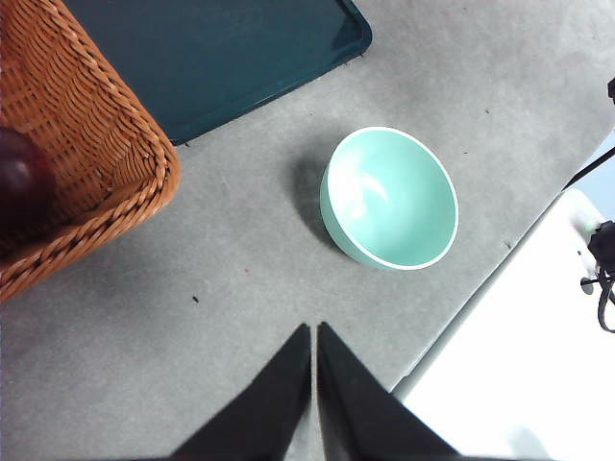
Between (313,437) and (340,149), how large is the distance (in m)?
0.215

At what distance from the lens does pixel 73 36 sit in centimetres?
27.0

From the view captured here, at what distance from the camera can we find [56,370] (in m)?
0.266

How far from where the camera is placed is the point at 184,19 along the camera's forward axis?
37.4 cm

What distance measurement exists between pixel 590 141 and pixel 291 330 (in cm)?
48.5

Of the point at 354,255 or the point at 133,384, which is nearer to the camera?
the point at 133,384

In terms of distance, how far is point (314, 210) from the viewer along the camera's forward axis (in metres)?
0.374

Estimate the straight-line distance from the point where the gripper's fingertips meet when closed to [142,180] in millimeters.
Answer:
194

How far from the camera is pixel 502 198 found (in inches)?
18.53

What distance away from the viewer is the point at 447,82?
19.39 inches

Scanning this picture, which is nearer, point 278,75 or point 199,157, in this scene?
point 199,157

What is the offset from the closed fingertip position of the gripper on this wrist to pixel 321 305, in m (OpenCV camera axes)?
(0.004, 0.030, 0.226)

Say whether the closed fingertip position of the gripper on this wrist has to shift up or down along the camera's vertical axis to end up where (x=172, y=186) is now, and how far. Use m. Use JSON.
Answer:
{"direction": "up", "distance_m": 0.057}

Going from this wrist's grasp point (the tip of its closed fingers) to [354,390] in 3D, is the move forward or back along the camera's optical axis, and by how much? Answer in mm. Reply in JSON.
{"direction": "back", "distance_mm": 38}

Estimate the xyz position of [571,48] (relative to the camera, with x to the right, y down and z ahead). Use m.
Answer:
(0.364, -0.260, 0.622)

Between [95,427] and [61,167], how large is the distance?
0.169m

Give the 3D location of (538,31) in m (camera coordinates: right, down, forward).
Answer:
(0.307, -0.275, 0.602)

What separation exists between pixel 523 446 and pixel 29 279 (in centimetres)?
40.1

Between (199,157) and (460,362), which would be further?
(460,362)

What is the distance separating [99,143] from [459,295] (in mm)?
324

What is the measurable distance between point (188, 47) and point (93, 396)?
0.275 metres

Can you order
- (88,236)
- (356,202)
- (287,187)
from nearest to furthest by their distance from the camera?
(88,236) < (287,187) < (356,202)

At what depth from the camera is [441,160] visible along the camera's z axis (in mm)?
453

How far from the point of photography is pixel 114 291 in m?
0.293

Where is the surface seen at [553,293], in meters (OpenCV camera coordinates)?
(0.249, 0.065, 0.458)

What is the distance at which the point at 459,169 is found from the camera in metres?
0.459

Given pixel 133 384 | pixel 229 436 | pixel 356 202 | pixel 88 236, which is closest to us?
pixel 229 436
